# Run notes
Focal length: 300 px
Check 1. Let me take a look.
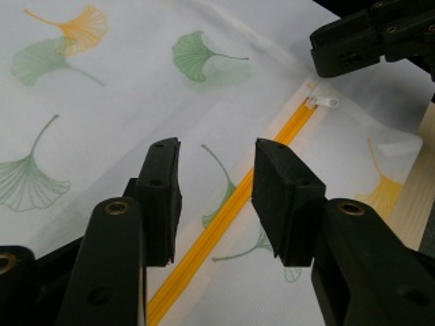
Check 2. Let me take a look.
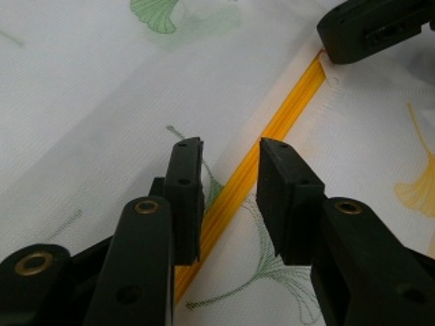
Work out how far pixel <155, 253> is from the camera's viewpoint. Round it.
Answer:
about 0.05 metres
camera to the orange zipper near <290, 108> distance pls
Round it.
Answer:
about 0.16 metres
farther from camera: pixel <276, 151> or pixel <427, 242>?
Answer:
pixel <427, 242>
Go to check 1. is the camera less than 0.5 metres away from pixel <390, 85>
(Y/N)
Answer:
Y
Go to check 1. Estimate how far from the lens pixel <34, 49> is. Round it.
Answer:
about 0.20 metres
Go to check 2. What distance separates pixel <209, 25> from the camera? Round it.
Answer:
about 0.17 metres
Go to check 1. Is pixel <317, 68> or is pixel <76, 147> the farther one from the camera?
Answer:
pixel <317, 68>
